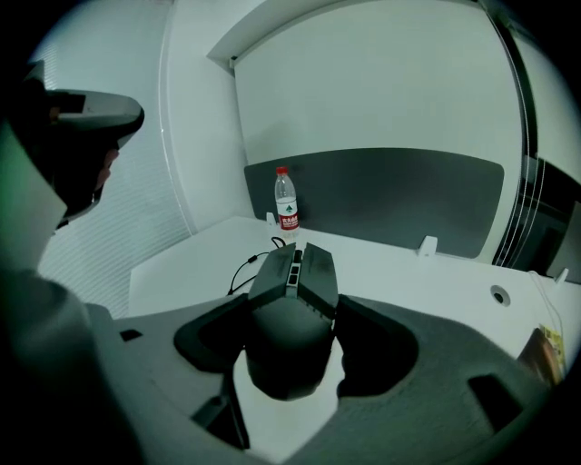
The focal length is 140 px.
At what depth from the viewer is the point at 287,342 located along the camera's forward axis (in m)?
0.078

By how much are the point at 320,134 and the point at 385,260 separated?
46.6 cm

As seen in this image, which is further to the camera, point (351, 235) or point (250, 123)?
point (250, 123)

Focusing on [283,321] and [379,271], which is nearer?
[283,321]

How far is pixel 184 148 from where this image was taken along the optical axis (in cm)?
47.9

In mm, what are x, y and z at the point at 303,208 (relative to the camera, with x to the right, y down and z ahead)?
(38, -67, 440)

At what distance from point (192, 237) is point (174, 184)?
25.9 centimetres

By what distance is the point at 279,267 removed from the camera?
0.110 metres

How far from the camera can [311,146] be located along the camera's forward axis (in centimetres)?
48.3

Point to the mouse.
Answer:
(288, 314)

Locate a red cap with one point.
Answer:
[282, 171]

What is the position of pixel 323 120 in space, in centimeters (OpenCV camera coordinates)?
(11.4, -39.2, 41.1)

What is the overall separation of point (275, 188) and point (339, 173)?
0.181 metres

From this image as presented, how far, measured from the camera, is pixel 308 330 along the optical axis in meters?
0.081

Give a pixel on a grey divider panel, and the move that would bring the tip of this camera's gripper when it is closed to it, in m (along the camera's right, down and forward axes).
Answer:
(399, 195), offset (0.249, -0.128, 0.150)

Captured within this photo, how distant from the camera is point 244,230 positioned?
0.549m

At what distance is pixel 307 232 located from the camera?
1.526ft

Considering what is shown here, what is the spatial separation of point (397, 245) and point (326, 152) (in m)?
0.308

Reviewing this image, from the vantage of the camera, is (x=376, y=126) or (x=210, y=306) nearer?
(x=210, y=306)

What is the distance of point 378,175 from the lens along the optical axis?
0.876 feet
